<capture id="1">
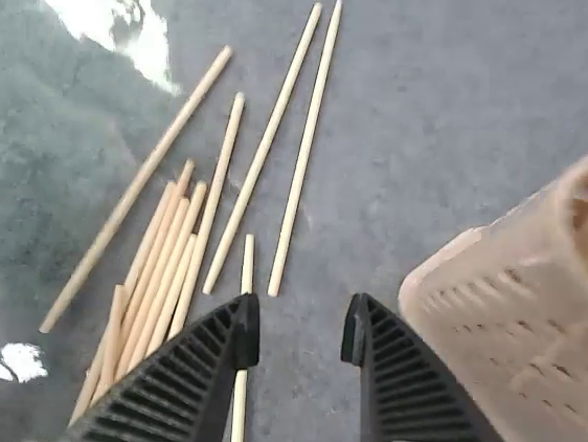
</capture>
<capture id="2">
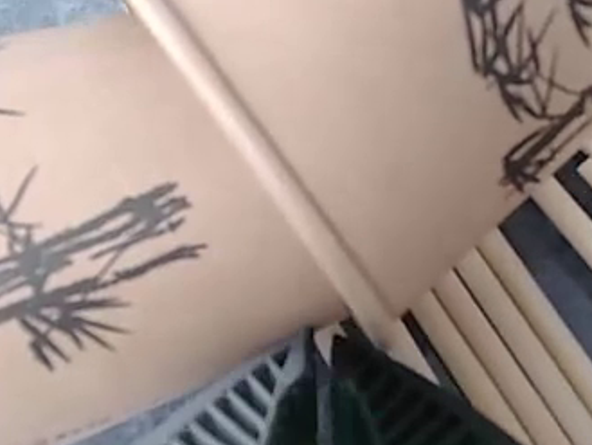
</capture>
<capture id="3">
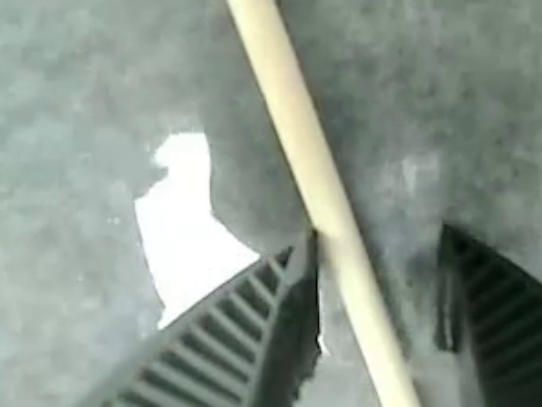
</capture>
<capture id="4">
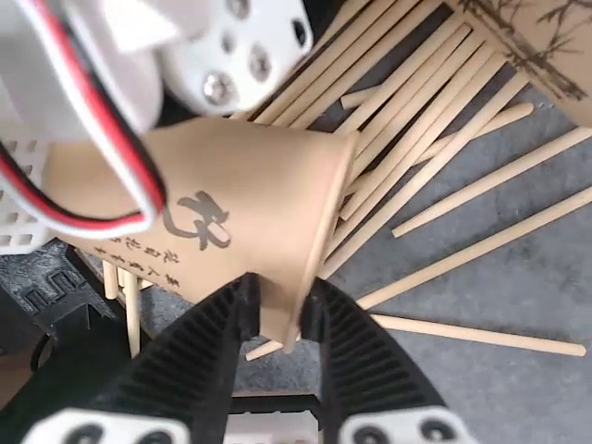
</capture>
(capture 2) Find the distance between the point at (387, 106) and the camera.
94 mm from the camera.

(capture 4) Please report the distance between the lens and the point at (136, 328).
Roughly 196 mm.

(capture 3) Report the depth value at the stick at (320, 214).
Its depth is about 115 mm.

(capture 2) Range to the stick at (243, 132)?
90 mm, roughly.

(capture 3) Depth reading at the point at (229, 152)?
That's 113 mm.

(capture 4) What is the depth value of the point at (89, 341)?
Roughly 191 mm from the viewpoint.

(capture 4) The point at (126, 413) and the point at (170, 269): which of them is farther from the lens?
The more distant is the point at (170, 269).

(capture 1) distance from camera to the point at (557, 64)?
Around 302 mm.

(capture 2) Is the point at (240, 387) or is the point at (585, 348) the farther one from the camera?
I think the point at (585, 348).

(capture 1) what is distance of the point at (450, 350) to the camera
Maybe 225 mm.

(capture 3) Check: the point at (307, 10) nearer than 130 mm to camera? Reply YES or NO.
YES

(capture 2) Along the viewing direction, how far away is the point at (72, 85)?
101 mm or so.

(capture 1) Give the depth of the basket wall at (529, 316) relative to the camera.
Approximately 132 mm.

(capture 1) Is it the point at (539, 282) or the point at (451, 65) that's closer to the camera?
The point at (539, 282).

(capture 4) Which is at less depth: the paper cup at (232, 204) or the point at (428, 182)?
The paper cup at (232, 204) sits closer.

